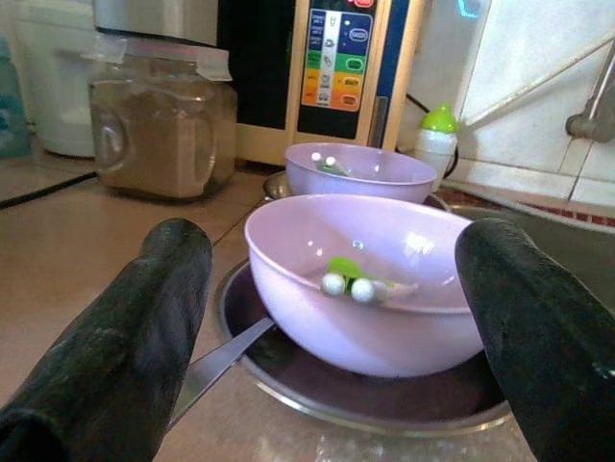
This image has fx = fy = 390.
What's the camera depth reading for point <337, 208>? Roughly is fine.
Roughly 26 centimetres.

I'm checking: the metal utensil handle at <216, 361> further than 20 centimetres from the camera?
Nope

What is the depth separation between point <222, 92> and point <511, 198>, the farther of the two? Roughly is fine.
About 18 centimetres.

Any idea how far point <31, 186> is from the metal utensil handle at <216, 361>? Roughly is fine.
About 33 centimetres apart.

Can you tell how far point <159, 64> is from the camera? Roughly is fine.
Roughly 32 centimetres from the viewpoint.

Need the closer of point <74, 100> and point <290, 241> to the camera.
Point <290, 241>, by the look of it.

